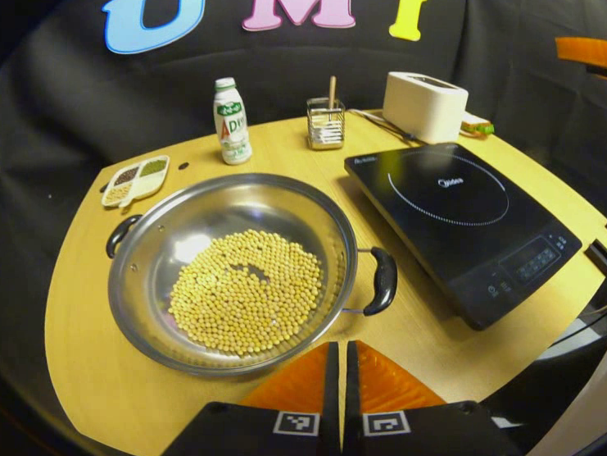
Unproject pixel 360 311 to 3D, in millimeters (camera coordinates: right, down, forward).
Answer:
(58, 101, 261)

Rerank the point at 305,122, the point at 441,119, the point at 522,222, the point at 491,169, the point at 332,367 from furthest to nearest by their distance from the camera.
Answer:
the point at 305,122 > the point at 441,119 > the point at 491,169 > the point at 522,222 > the point at 332,367

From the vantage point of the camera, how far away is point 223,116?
0.436 metres

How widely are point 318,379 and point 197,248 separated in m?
0.281

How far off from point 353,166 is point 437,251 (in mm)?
203

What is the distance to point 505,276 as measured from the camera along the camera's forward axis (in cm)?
21.7

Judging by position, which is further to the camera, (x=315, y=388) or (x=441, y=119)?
(x=441, y=119)

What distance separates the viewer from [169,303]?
0.886 ft

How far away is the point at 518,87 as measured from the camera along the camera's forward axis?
27.15 inches

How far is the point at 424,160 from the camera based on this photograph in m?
0.387

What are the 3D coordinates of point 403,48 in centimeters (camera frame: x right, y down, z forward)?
(32.7, -73.3, 67.9)

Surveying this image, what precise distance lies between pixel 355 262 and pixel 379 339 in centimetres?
9.7

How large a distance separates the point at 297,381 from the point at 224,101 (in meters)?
0.489

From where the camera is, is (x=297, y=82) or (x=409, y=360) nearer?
(x=409, y=360)

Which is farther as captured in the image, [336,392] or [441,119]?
[441,119]

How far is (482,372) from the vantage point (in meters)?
0.183

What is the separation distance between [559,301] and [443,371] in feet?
0.699

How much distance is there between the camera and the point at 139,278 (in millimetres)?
265

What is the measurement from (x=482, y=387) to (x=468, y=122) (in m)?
0.664

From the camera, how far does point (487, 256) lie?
242mm

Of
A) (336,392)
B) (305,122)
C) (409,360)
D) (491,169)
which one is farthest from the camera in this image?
(305,122)

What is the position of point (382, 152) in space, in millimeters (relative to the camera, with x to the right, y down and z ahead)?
(130, -145, 412)

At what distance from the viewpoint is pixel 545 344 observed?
17.9 cm
